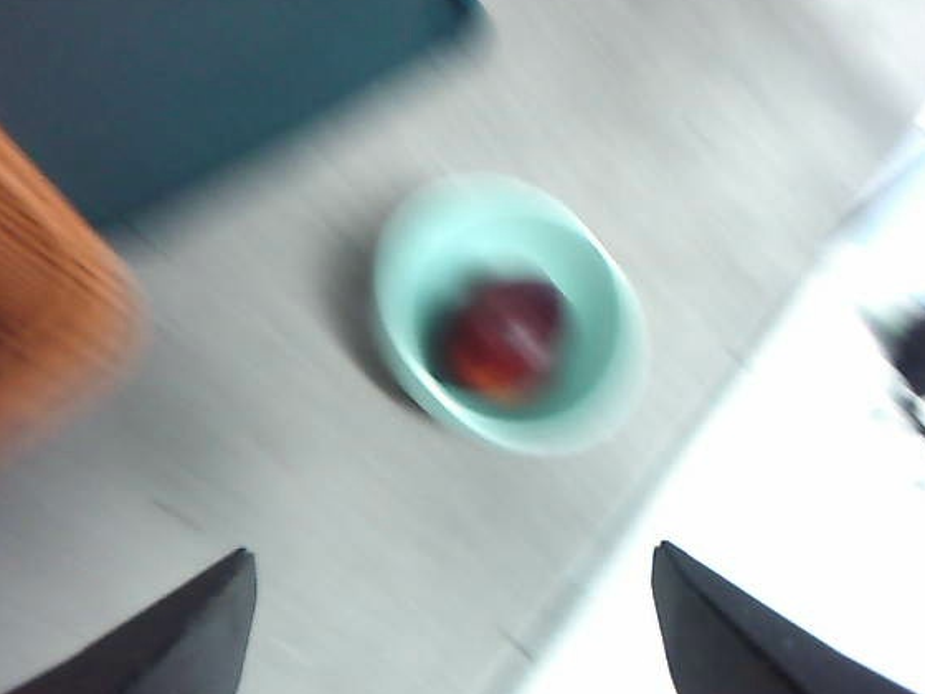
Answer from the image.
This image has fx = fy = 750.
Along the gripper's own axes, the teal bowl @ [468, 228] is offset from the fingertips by 0.5 centimeters to the right, 1.2 centimeters up and 28.0 centimeters forward.
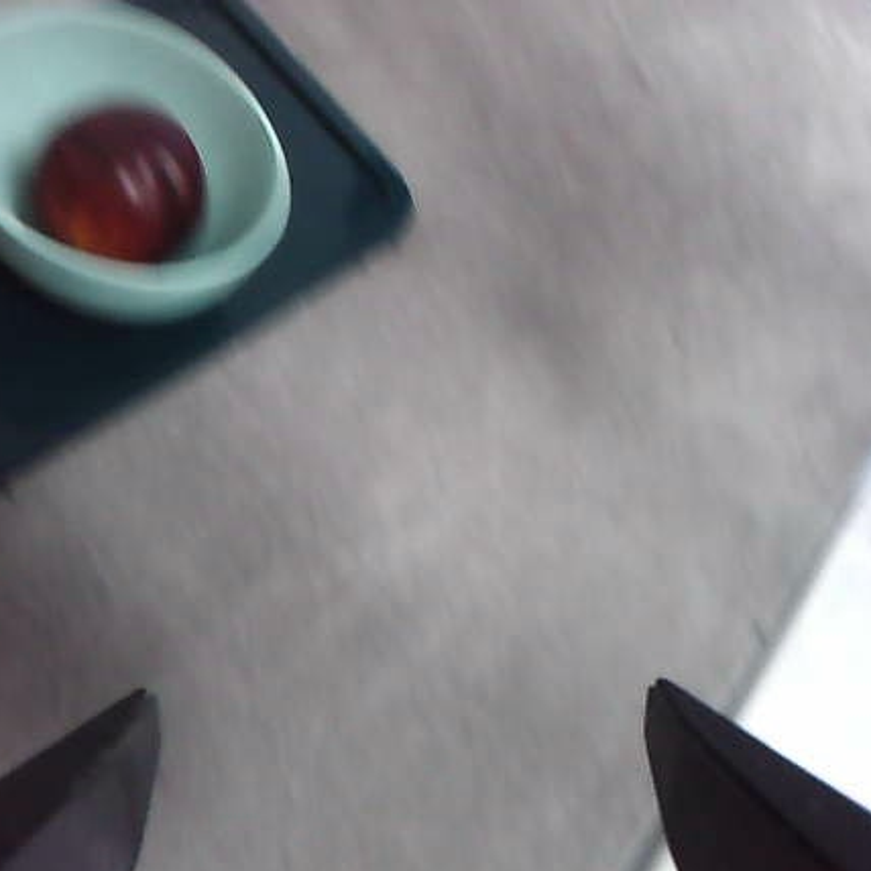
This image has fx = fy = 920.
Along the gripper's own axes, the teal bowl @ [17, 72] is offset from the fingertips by 14.7 centimeters to the left, 9.6 centimeters up and 27.7 centimeters forward.
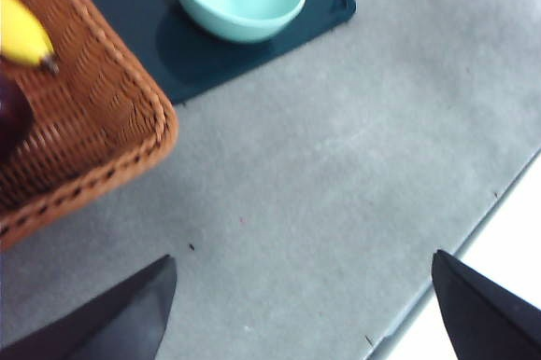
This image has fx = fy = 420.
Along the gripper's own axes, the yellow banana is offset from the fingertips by 18.7 centimeters to the left, 4.5 centimeters up and 18.7 centimeters forward.
